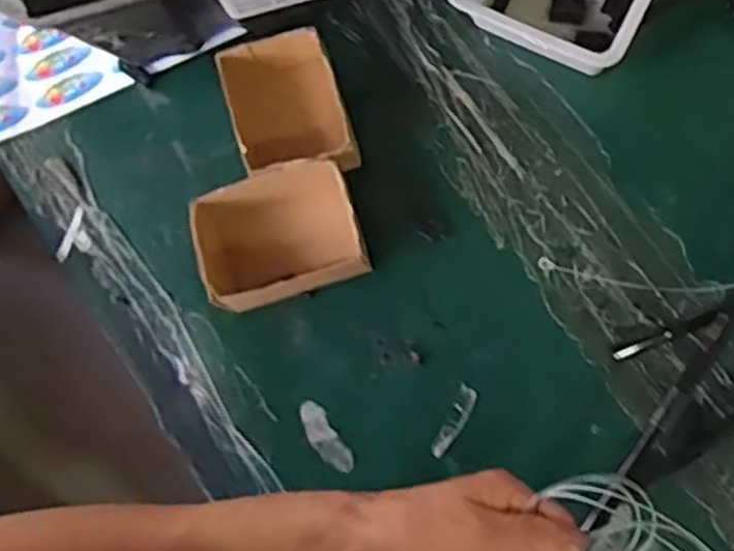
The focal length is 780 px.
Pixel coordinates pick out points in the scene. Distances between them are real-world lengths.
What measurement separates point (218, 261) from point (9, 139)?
0.257 meters

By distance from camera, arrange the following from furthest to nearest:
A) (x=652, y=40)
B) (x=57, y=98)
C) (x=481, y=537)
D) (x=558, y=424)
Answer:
(x=57, y=98) → (x=652, y=40) → (x=558, y=424) → (x=481, y=537)

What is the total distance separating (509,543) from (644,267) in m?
0.364

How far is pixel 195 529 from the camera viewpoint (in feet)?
1.428

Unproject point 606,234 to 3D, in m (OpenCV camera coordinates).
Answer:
(0.223, -0.038, 0.698)

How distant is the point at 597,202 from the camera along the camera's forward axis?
705 mm

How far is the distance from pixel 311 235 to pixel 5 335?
118.1 centimetres

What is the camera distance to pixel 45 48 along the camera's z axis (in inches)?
33.52

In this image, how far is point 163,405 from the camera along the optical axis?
2.499 ft

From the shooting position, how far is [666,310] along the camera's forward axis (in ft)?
2.190

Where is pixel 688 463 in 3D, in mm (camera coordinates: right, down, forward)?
(267, 158, 615)

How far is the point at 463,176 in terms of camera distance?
0.738 meters

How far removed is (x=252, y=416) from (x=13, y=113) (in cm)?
38.4

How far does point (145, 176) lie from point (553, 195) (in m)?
0.386

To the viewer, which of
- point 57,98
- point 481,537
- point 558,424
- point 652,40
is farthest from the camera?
point 57,98

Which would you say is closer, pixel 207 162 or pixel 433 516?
pixel 433 516

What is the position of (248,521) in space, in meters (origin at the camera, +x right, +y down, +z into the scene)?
(-0.057, 0.126, 0.433)

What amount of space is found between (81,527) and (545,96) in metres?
0.528

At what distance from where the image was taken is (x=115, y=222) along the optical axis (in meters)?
0.799

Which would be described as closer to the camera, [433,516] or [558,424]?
[433,516]

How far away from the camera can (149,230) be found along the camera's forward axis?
2.574 feet

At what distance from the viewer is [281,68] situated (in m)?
0.761
